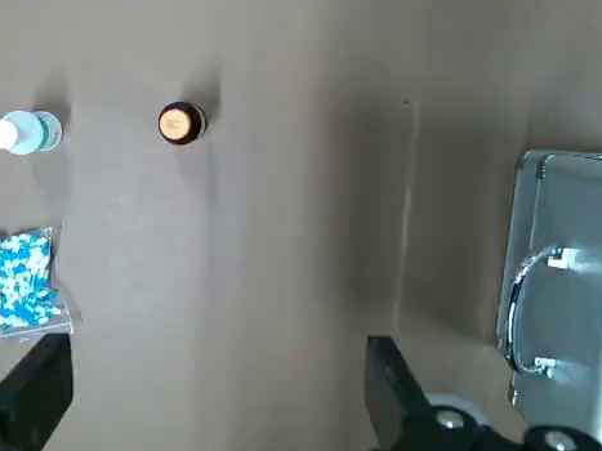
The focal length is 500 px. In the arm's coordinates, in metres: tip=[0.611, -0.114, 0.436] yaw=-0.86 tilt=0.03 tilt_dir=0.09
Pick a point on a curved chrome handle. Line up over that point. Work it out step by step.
Curved chrome handle: at (543, 366)
Where the gripper would land: (241, 185)
Error right in the image: about 0.254 m
Error up in the image: about -0.132 m
Image right, in the arm's axes = (cos(yaw), sin(yaw)) = (cos(-0.86), sin(-0.86)) = (0.652, -0.758)
Image up, in the arm's axes = (-sin(yaw), cos(yaw)) = (0.758, 0.652)
Move = error right * image right + error up * image up = 0.254 * (0.652, -0.758) + (-0.132) * (0.758, 0.652) = (0.066, -0.279) m
Target = tip + move = (0.611, -0.114) + (0.066, -0.279) = (0.677, -0.393) m
Length of the move = sqrt(0.066^2 + (-0.279)^2) = 0.287 m
Lined up to begin with (within 0.02 m)? 0.287 >= 0.02, so no
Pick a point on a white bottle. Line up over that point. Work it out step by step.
White bottle: at (21, 132)
Where the gripper would land: (241, 185)
Error right in the image: about -0.220 m
Error up in the image: about 0.064 m
Image right, in the arm's axes = (cos(yaw), sin(yaw)) = (cos(-0.86), sin(-0.86)) = (0.652, -0.758)
Image up, in the arm's axes = (-sin(yaw), cos(yaw)) = (0.758, 0.652)
Move = error right * image right + error up * image up = -0.220 * (0.652, -0.758) + 0.064 * (0.758, 0.652) = (-0.095, 0.208) m
Target = tip + move = (0.611, -0.114) + (-0.095, 0.208) = (0.516, 0.094) m
Length of the move = sqrt((-0.095)^2 + 0.208^2) = 0.229 m
Lined up to begin with (within 0.02 m)? 0.229 >= 0.02, so no
